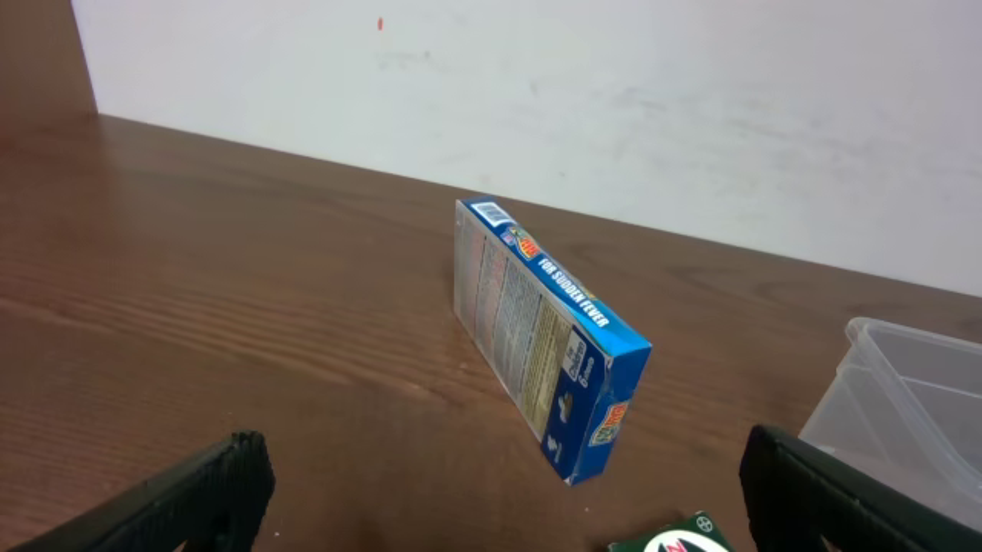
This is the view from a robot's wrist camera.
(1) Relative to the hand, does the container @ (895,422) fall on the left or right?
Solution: Going by the photo, right.
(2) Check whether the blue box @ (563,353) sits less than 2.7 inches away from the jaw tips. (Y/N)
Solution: N
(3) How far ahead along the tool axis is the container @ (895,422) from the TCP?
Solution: The container @ (895,422) is 12.3 centimeters ahead.
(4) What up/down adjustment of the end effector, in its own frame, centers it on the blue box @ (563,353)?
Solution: The TCP, moving up or down in the tool frame to center on the blue box @ (563,353), needs to go 7.9 centimeters down.
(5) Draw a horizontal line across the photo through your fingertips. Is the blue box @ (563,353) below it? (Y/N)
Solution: N.
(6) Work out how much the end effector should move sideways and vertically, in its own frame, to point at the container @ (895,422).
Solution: It's 20.4 centimeters right and 10.4 centimeters down in the gripper's frame.
